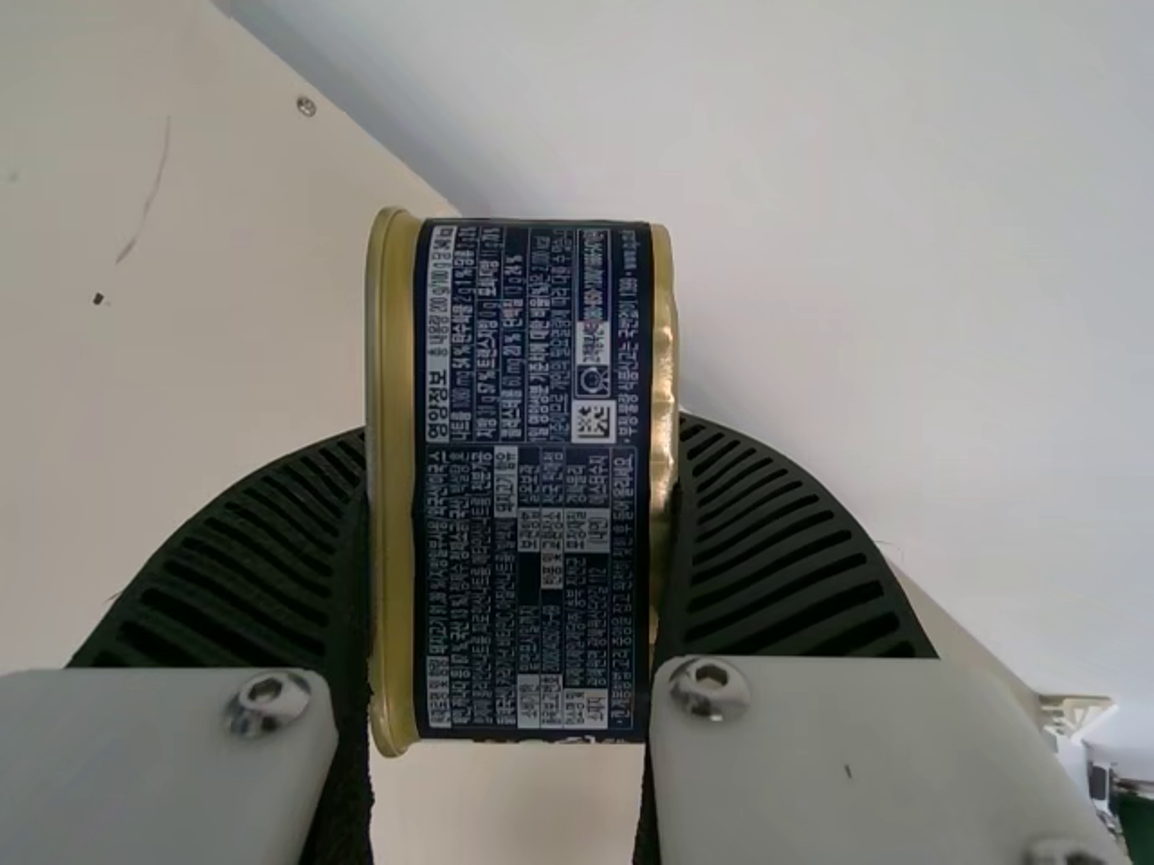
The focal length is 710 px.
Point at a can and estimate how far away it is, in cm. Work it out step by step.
Pixel: (523, 337)
Edges: (522, 222), (522, 739)
Size in pixels = 739 - 222 = 517 px
Physical size ~ 7.9 cm
Depth = focal length * physical size / size in pixels = 710 * 7.9 / 517 = 10.8 cm
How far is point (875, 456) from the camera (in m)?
0.906
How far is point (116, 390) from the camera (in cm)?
39.6
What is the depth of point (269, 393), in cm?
46.3
